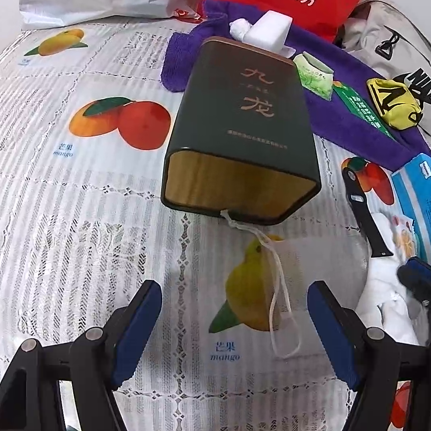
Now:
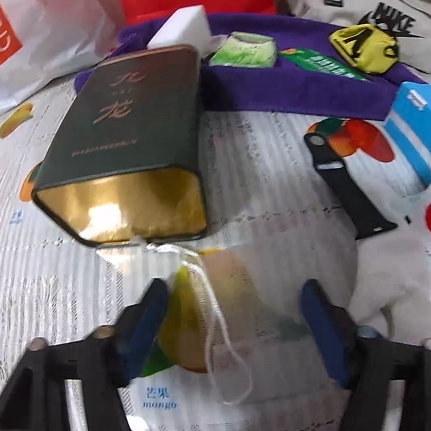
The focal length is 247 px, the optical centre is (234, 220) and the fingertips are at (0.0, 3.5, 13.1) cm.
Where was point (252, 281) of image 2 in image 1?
[303, 267]
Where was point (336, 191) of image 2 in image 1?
[357, 217]
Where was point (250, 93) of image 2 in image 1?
[313, 117]
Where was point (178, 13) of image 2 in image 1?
[271, 16]
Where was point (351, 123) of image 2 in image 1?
[370, 166]
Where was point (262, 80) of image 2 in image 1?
[328, 112]
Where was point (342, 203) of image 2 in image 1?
[359, 227]
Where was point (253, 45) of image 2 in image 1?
[319, 72]
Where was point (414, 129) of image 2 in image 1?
[416, 189]
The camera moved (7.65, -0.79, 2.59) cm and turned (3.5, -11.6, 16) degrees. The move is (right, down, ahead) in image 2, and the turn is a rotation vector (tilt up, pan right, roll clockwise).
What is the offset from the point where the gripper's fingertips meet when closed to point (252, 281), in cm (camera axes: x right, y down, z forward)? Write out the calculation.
Same point in image 1: (303, 267)
Lens distortion: small
Without the rotation = (303, 267) rotated by (-3.5, 11.6, -16) degrees = (376, 257)
Disparity in x = 376 - 252 = 124 px
Pixels from centre = 376 - 234 = 142 px
Depth = (focal length · move right - pixels from centre · move ahead) / disparity = (247 · 7.65 - 142 · 2.59) / 124 = (1889.55 - 367.78) / 124 = 1521.77 / 124 = 12.3 cm
Right of the camera = (x - centre x) · depth / focal length = (252 - 234) · 12.3 / 247 = 0.9 cm
Down from the camera = (y - centre y) · depth / focal length = (281 - 220) · 12.3 / 247 = 3.0 cm
Offset = (right, down, depth) - fingertips = (0.9, 3.0, 12.3) - (0.0, 3.5, 13.1) = (0.9, -0.5, -0.8) cm
Would the fingertips close on that exact spot? yes
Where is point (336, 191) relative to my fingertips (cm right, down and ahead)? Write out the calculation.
Same point in image 1: (357, 217)
Lens distortion: too large to triangulate
Depth ≈ 14.3 cm
Right of the camera ≈ 6.3 cm
Down from the camera ≈ -1.8 cm
Offset = (right, down, depth) - fingertips = (6.3, -1.8, 14.3) - (0.0, 3.5, 13.1) = (6.3, -5.3, 1.2) cm
Would the fingertips close on that exact spot? no
